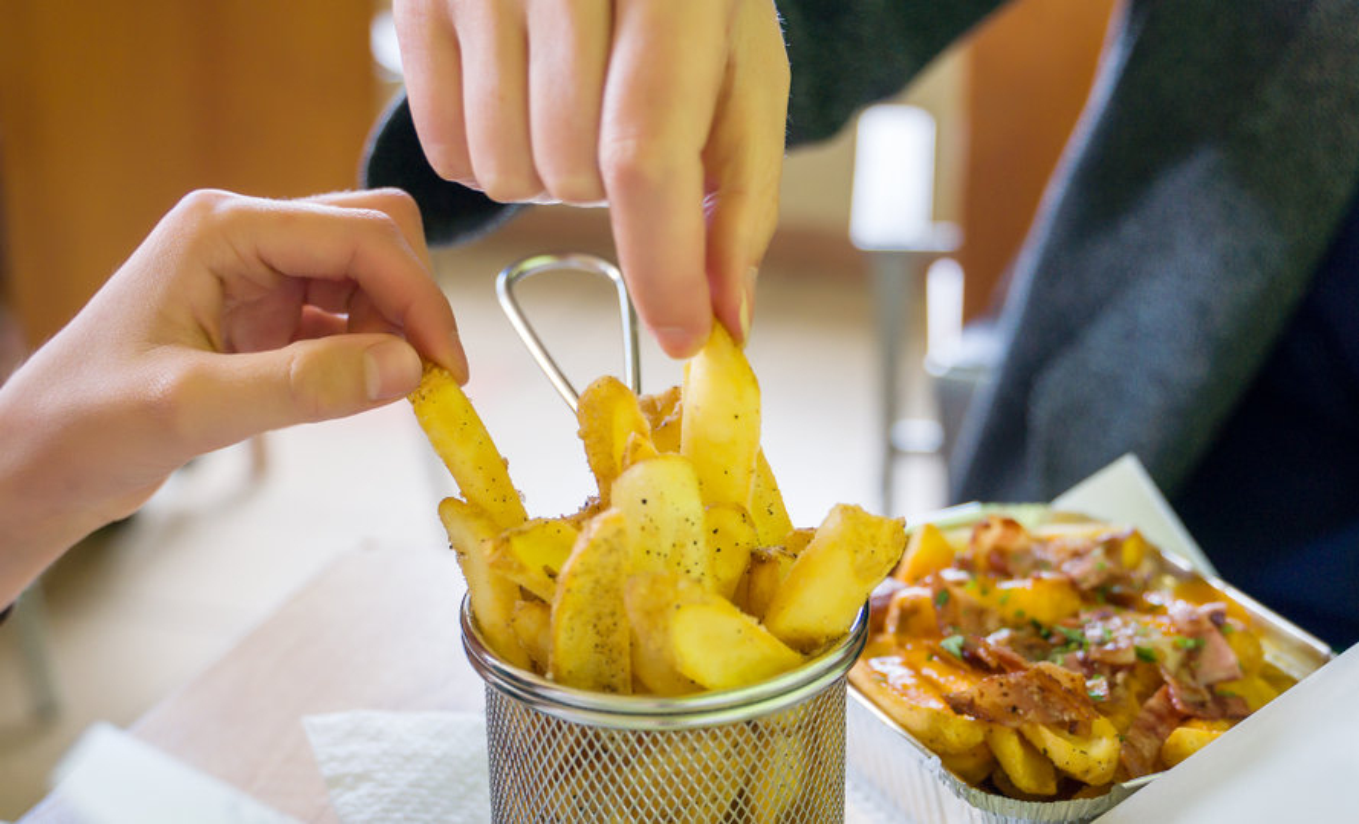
### Roughly how far is the thick cut fry at pixel [720, 419] from the basket rim at pixel [664, 705] in the actual scene? Reply in plain English.
It's about 7.4 cm.

### What's the camera's distance to the basket rim? Reply in plain English.
That's 39.6 cm.

### Depth order question: does the surface at [1200, 407] come after the bacon bit at pixel [1029, 699] going away from the camera? (yes/no)
Yes.

### distance camera the thick cut fry at pixel [720, 419]
Reply in plain English.
Maybe 43.3 cm.

### How far into the scene is the surface at [1234, 373], counting from the camera? Reply in plain English.
69.1 cm, roughly.

### The bacon bit at pixel [1029, 699] and the surface at [1135, 665]: distance? Reply in plain English.
I'd say 6.2 cm.

### For the log: distance between the surface at [1234, 373] and the surface at [399, 285]? Reply in plain English.
Around 35.4 cm, point to point.

### Give me the range from the camera to the surface at [1135, 665]. Reply in plain English.
53.3 cm or so.

